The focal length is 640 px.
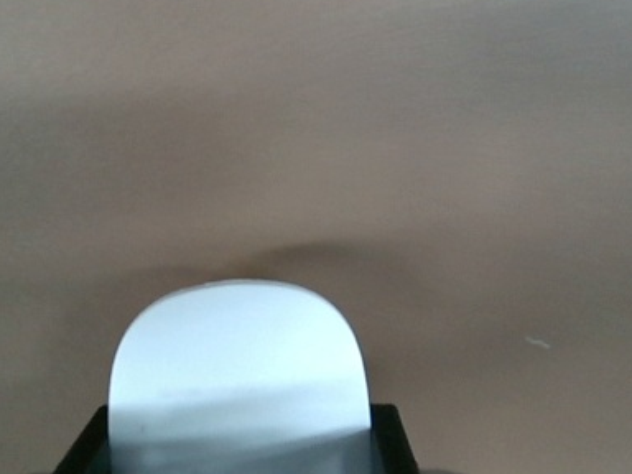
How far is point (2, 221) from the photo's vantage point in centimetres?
15.7

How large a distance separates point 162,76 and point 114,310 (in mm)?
62

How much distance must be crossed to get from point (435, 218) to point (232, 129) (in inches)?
2.30

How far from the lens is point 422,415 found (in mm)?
189

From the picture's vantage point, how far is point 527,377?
0.190 m

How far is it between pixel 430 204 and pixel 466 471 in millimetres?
84

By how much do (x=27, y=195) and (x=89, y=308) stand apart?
0.110 ft

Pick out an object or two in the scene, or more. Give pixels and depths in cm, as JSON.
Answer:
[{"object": "mouse", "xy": [234, 353], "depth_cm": 14.1}]

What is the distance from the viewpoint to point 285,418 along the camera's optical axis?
0.143m

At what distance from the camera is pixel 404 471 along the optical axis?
12.8 centimetres

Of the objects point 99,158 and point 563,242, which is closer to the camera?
point 99,158

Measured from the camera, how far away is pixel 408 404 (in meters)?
0.187

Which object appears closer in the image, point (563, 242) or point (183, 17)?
point (183, 17)

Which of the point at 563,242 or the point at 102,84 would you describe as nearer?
the point at 102,84

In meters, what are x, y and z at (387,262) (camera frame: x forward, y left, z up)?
(0.173, -0.019, -0.007)

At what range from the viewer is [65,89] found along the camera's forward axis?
0.490 ft

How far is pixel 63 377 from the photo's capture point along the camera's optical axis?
17.1 centimetres

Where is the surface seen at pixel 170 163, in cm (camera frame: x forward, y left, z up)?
(15.8, 3.7, 1.8)
